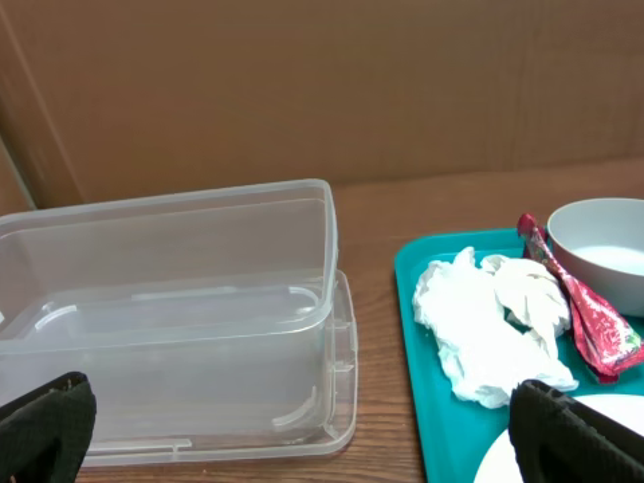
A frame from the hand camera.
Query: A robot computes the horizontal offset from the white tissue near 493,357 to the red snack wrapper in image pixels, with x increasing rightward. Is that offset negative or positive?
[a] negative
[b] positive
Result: b
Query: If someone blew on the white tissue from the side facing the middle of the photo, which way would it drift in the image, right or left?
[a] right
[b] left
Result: a
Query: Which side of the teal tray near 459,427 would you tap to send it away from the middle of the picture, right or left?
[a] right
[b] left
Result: b
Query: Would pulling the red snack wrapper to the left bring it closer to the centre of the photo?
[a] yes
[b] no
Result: a
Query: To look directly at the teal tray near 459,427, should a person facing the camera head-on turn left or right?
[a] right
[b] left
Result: b
